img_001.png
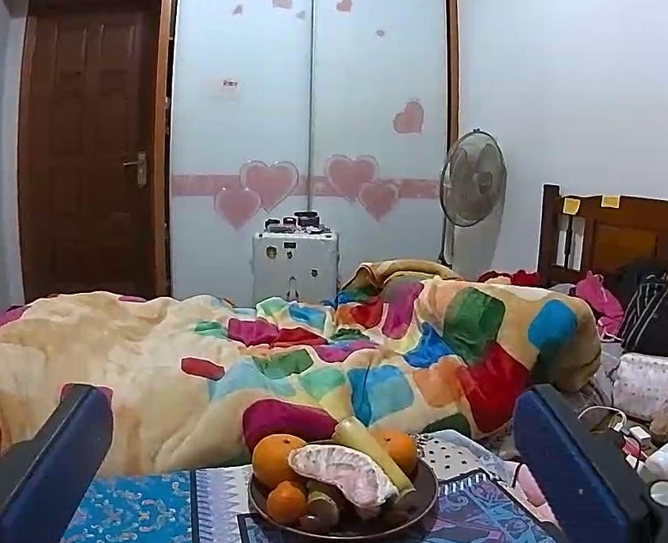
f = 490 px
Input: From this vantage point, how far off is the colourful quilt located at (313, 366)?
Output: The colourful quilt located at (313, 366) sits about 0.93m away.
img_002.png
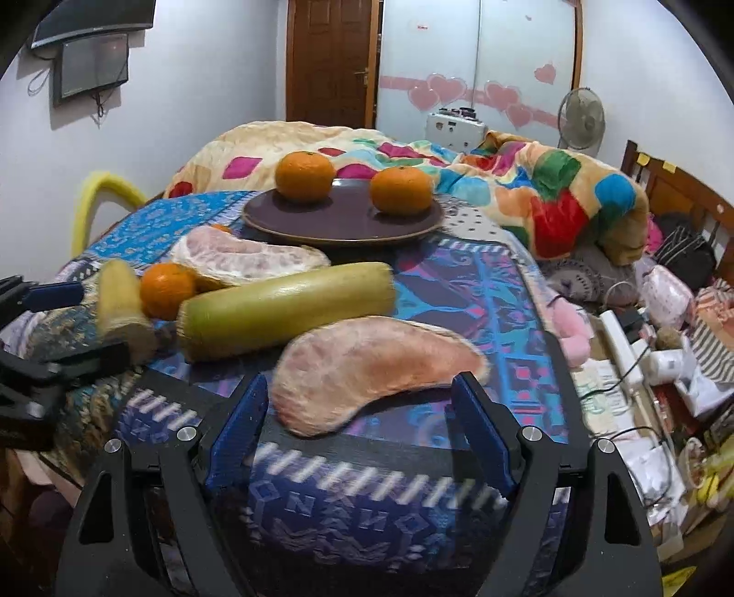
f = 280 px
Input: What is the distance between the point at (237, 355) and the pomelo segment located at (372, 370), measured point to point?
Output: That's roughly 0.07m.
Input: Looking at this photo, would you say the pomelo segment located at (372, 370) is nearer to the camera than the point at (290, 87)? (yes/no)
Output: Yes.
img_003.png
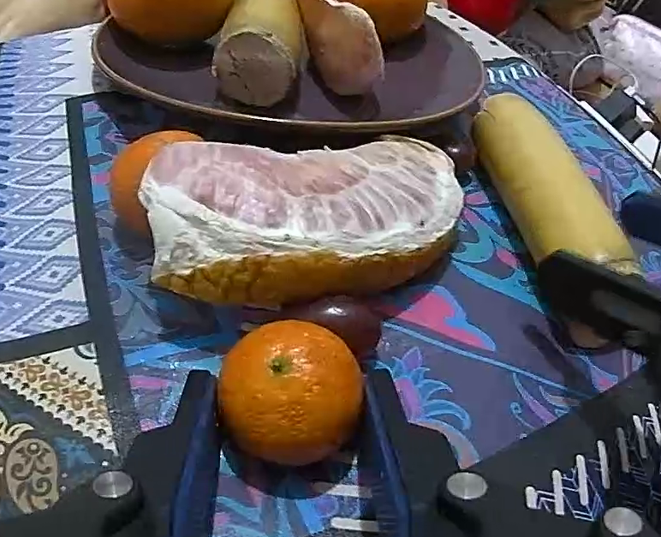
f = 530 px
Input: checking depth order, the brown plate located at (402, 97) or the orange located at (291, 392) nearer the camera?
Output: The orange is nearer.
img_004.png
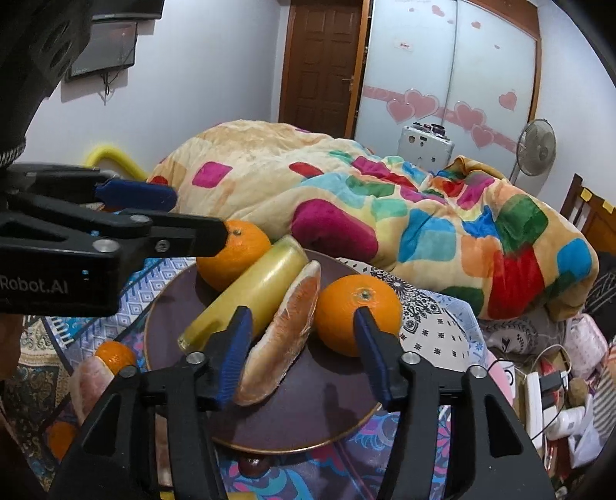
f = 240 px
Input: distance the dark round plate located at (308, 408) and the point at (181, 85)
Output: 1.78m
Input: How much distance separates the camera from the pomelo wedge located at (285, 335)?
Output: I'd estimate 0.14m.
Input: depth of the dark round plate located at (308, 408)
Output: 0.13m or so.
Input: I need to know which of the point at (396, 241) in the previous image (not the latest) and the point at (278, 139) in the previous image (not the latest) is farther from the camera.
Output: The farther one is the point at (278, 139) in the previous image (not the latest).
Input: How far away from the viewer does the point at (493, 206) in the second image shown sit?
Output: 0.49m, roughly.
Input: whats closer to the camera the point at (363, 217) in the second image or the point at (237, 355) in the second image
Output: The nearer one is the point at (237, 355) in the second image.
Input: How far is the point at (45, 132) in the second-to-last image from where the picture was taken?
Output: Approximately 0.19m.
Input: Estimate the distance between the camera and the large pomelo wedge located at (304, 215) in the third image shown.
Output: That's 0.14m.
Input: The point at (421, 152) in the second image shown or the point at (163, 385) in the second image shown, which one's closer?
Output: Looks like the point at (163, 385) in the second image shown.
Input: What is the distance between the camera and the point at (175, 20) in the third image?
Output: It's about 0.22m away.
